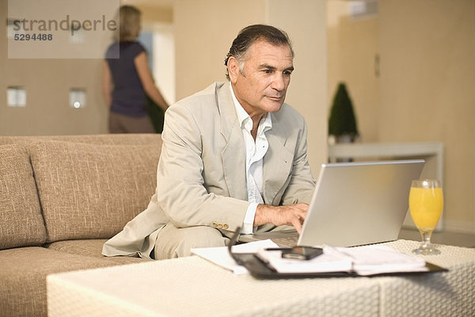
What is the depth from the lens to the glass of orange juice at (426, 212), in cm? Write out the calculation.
Opposite edges: (426, 179), (426, 255)
Actual size across the view ≈ 20.0 cm
Size in pixels = 255 − 179 = 76 px
Focal length ≈ 660 px
Depth = focal length × actual size / size in pixels = 660 × 20.0 / 76 = 173.7 cm
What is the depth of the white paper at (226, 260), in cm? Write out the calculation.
Opposite edges: (194, 255), (277, 244)
Actual size across the view ≈ 20.9 cm
Size in pixels = √((277 − 194)² + (255 − 244)²) = 84 px
Depth = focal length × actual size / size in pixels = 660 × 20.9 / 84 = 164.2 cm
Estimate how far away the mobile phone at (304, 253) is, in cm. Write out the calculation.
Opposite edges: (281, 252), (322, 254)
Actual size across the view ≈ 9.1 cm
Size in pixels = √((322 − 281)² + (254 − 252)²) = 41 px
Depth = focal length × actual size / size in pixels = 660 × 9.1 / 41 = 146.5 cm
